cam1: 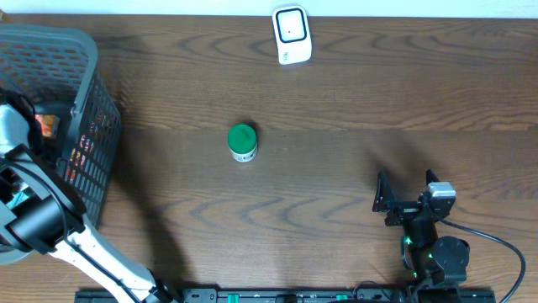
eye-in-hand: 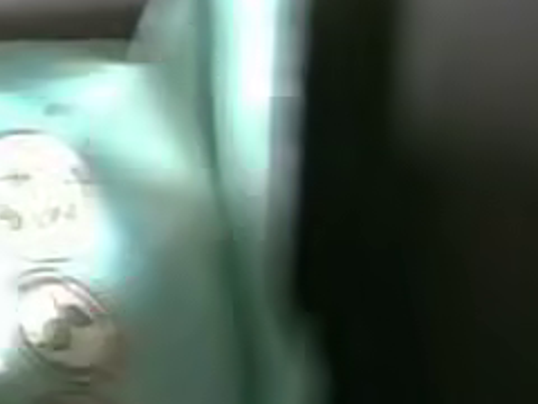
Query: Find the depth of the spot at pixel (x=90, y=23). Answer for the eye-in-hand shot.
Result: 9 centimetres.
